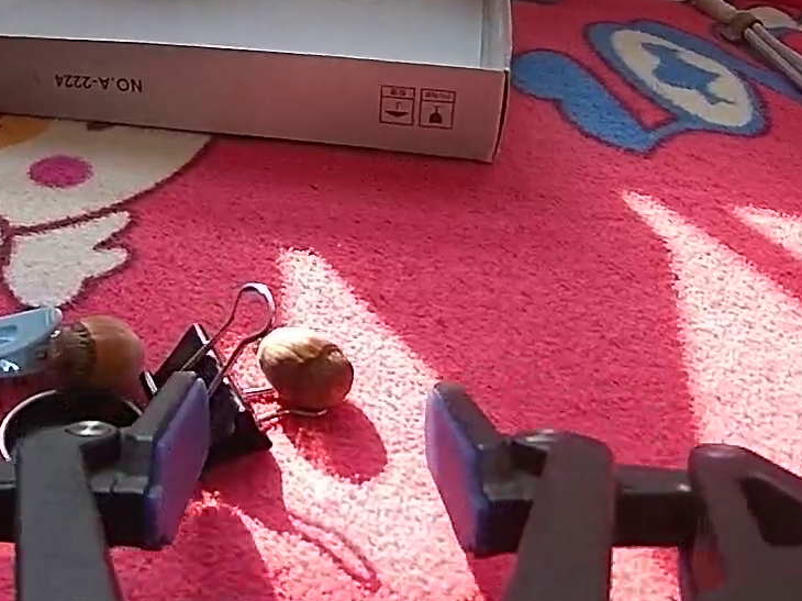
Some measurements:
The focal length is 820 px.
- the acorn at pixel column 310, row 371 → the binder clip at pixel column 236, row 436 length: 2 cm.
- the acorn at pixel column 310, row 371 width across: 2 cm.
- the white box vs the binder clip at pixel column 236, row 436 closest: The binder clip.
